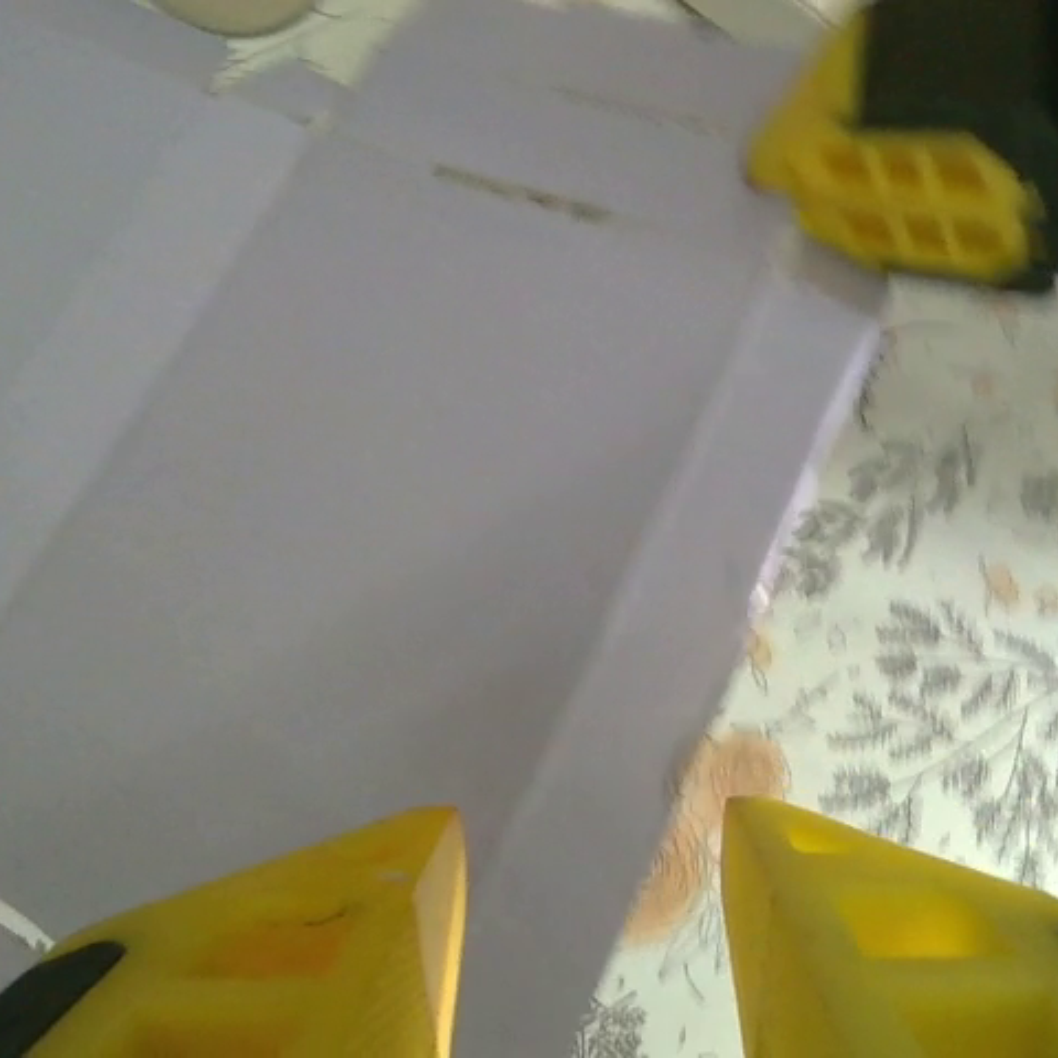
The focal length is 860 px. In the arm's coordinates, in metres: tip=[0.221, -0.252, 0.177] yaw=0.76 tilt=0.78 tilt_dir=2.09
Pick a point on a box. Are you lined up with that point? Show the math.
Box: at (353, 508)
Where the gripper would land if lowered straight down: (506, 824)
Offset right in the image ≈ -0.033 m
Offset up in the image ≈ 0.067 m
Image right, in the arm's axes = (cos(yaw), sin(yaw)) = (cos(0.76), sin(0.76)) = (0.725, 0.689)
Image up, in the arm's axes = (-sin(yaw), cos(yaw)) = (-0.689, 0.725)
Move = offset right · image right + offset up · image up = -0.033 · (0.725, 0.689) + 0.067 · (-0.689, 0.725) = (-0.070, 0.026) m
Target = tip + move = (0.221, -0.252) + (-0.070, 0.026) = (0.151, -0.226) m
Distance to move = √((-0.070)² + 0.026²) = 0.075 m
Lined up (within 0.02 m)? 0.075 ≥ 0.02, so no
